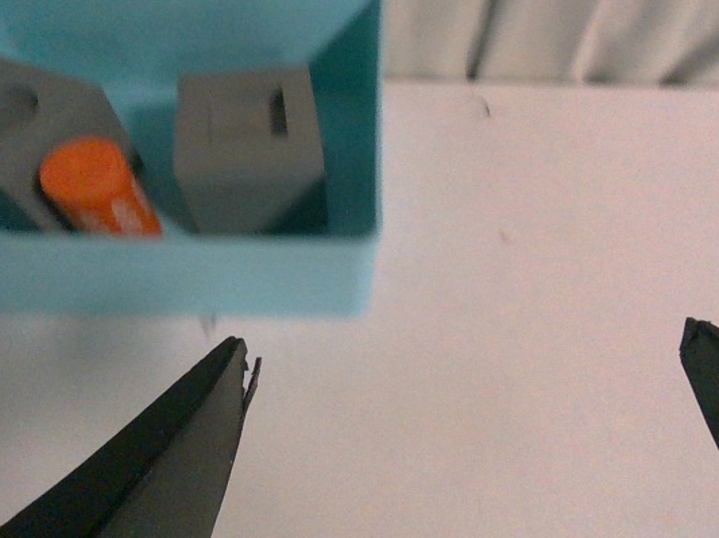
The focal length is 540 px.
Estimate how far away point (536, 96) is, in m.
0.52
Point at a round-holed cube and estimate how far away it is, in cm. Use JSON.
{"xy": [14, 139], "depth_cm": 33.5}
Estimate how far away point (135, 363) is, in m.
0.35
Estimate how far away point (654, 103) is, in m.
0.53
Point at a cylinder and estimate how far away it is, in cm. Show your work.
Pixel: (95, 192)
Endpoints: (62, 216), (136, 176)
Size in the image = √((136 − 62)² + (216 − 176)²) = 84 px
True size ≈ 4.9 cm
Distance = focal length × true size ÷ size in the image = 540 × 4.9 ÷ 84 = 31.5 cm
